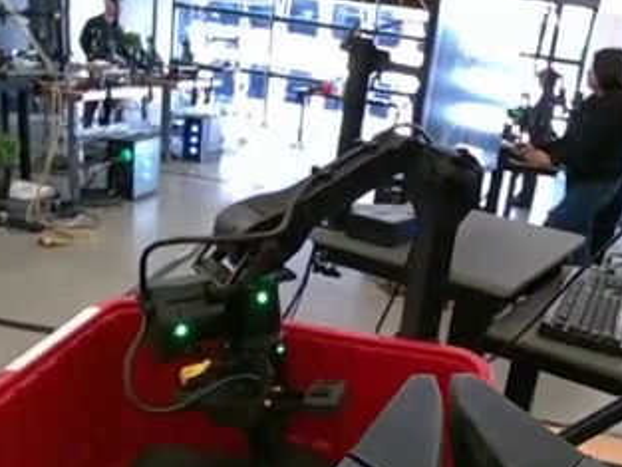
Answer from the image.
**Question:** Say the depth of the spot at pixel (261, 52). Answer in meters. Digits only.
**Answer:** 5.553

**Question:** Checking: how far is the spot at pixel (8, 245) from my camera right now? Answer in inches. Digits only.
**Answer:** 149.1

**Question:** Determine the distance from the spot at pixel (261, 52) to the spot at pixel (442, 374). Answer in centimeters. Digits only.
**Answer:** 516.5

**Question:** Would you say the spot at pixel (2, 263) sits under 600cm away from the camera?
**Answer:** yes

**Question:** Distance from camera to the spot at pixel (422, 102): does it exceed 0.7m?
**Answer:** yes

